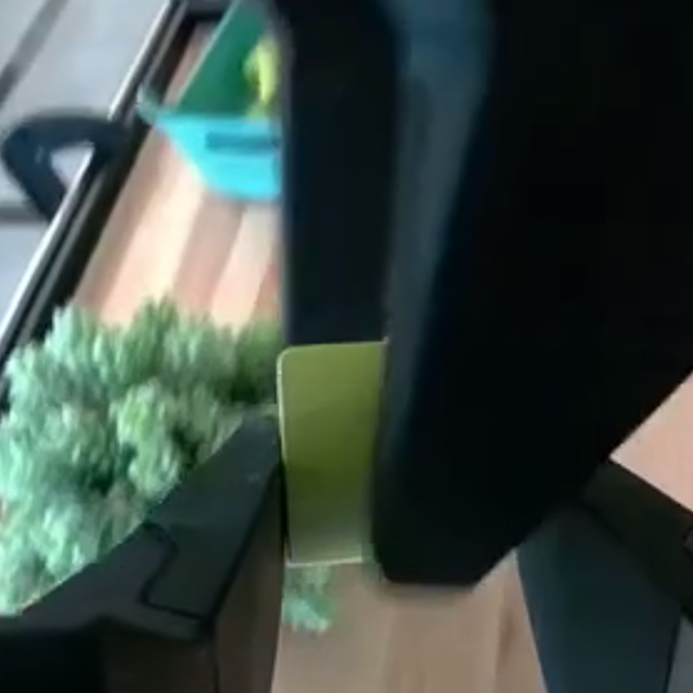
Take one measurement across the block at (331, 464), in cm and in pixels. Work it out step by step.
Physical size: about 2.7 cm
Opposite edges: (331, 345), (331, 564)
Apparent size = 564 - 345 = 219 px
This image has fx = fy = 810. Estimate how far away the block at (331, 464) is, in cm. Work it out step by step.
Depth = focal length * physical size / apparent size = 810 * 2.7 / 219 = 10.0 cm
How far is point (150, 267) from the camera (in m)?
0.497
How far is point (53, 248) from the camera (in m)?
0.505
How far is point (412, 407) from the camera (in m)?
0.071
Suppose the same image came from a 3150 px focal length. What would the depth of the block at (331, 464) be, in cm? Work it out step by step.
Depth = focal length * physical size / apparent size = 3150 * 2.7 / 219 = 38.8 cm
